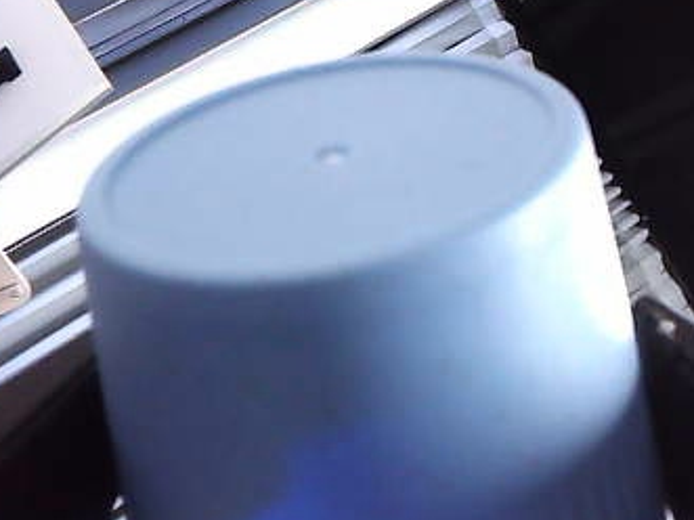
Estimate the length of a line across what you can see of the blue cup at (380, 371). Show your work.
Physical size: about 6.0 cm
Edges: (110, 420), (634, 326)
Size in the image = sqrt((634 - 110)^2 + (420 - 326)^2) = 532 px
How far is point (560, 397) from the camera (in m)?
0.097
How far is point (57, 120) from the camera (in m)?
1.077
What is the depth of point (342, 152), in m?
0.104
